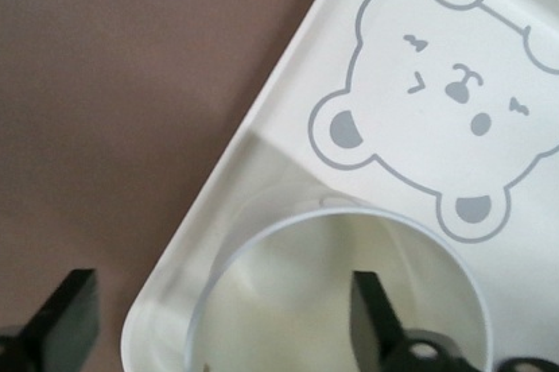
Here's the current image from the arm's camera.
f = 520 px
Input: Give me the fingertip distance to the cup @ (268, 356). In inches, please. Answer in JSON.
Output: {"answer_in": 1.6}
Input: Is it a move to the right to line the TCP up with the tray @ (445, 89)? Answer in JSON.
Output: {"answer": true}
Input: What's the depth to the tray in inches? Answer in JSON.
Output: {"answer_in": 8.3}
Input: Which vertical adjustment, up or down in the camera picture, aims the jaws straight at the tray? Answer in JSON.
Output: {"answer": "up"}
